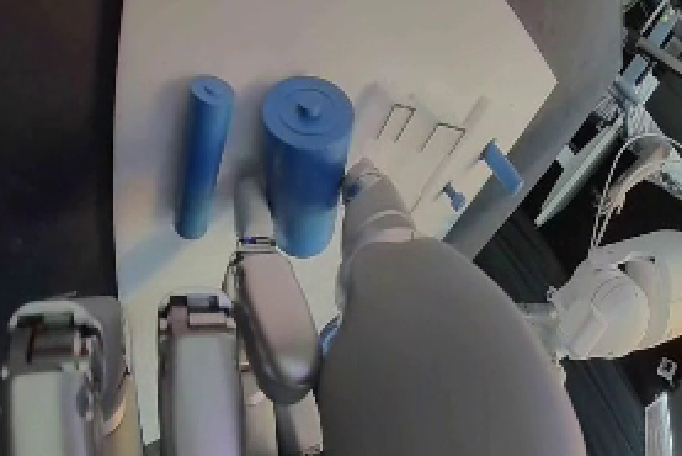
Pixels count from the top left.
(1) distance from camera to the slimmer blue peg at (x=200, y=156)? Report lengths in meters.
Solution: It's 0.098 m away.
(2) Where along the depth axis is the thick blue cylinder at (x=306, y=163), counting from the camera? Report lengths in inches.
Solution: 4.2 in from the camera.
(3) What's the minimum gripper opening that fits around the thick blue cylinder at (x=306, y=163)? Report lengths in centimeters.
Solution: 2.8 cm or so.
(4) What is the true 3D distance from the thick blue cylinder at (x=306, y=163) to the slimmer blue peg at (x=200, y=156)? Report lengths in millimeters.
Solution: Around 34 mm.
